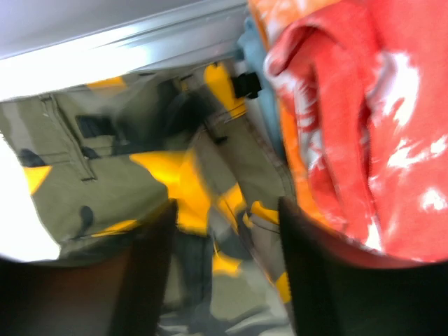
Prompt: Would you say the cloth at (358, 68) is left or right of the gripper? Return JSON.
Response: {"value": "right"}

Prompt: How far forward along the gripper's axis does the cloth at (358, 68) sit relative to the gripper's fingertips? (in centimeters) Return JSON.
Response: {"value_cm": 6.7}

